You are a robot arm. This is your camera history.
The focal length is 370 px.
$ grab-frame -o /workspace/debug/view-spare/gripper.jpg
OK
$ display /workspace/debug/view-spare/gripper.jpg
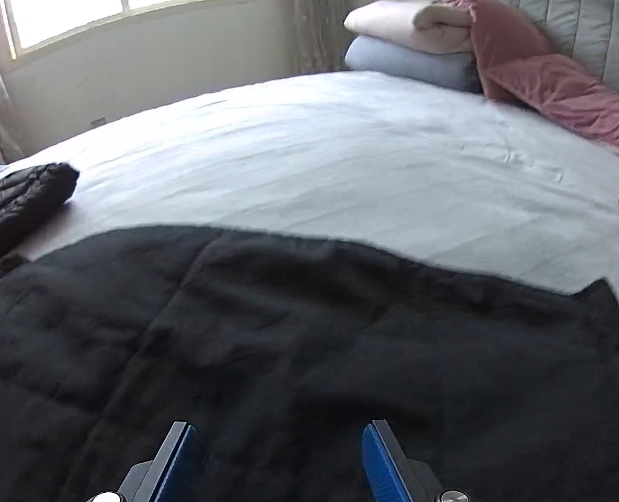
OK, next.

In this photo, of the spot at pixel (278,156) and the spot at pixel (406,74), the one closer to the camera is the spot at pixel (278,156).
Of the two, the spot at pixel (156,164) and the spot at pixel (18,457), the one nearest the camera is the spot at pixel (18,457).
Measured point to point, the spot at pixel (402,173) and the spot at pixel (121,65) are 1924 millimetres apart.
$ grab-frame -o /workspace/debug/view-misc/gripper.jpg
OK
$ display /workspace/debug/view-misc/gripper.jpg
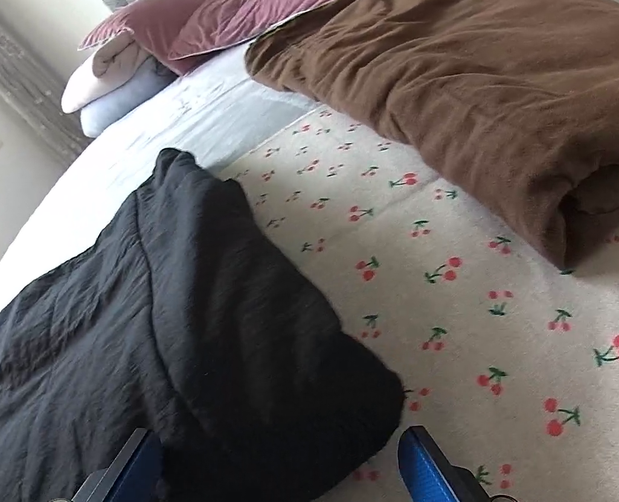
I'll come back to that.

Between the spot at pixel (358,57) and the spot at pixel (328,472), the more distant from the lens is the spot at pixel (358,57).
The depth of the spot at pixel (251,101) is 435 millimetres.
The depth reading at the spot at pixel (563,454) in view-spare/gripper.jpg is 128 millimetres.
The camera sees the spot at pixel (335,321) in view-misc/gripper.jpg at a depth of 122 millimetres.
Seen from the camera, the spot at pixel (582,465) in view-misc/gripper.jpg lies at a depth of 71 millimetres.
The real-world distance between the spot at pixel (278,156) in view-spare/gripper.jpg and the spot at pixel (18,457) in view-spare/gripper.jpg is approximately 484 millimetres.
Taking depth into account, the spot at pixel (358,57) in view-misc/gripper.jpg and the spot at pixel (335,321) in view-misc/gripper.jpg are 223 millimetres apart.
